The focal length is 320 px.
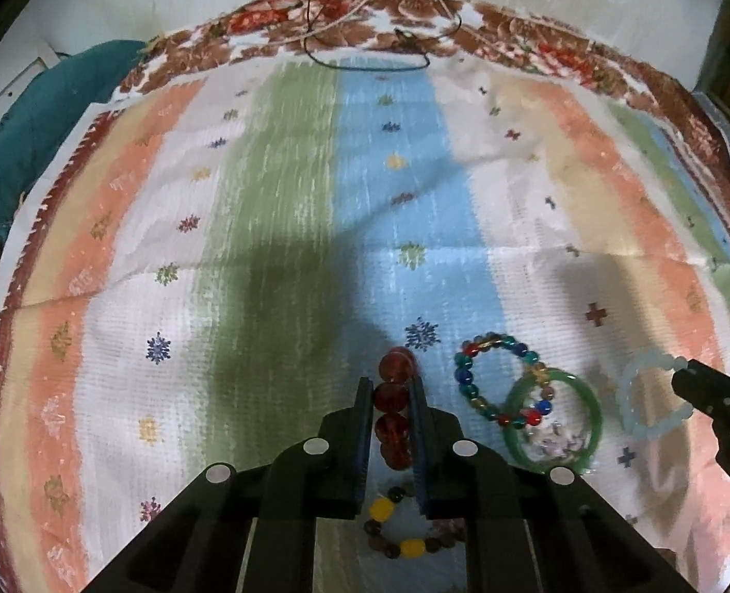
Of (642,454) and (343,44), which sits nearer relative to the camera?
(642,454)

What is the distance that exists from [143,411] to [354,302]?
168 mm

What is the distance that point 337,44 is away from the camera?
0.44m

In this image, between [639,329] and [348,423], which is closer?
[348,423]

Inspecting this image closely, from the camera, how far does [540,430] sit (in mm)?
167

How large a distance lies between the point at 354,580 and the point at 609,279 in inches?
11.66

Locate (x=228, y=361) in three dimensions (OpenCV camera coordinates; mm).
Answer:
(-89, 41, 189)

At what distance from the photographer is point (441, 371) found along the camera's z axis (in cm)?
18.9

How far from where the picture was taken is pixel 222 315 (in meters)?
0.20

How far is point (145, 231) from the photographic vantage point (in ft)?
0.79

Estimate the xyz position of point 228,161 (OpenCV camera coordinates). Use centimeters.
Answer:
(-13.9, -13.6, 27.9)

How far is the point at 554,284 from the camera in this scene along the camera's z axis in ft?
0.70

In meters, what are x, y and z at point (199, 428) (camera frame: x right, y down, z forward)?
(-0.105, 0.080, 0.166)

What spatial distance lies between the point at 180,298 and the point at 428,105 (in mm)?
336

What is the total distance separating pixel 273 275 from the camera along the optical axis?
220 millimetres

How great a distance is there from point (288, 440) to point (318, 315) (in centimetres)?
8.2

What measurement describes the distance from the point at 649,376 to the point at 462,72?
0.47 m

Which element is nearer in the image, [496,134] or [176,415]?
[176,415]

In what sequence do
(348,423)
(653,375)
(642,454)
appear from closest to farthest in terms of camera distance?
(348,423) < (642,454) < (653,375)

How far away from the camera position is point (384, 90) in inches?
13.54

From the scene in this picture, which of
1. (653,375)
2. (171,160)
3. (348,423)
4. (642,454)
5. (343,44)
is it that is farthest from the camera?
(343,44)

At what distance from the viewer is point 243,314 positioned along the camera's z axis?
0.20 m

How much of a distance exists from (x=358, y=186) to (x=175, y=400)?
218 millimetres
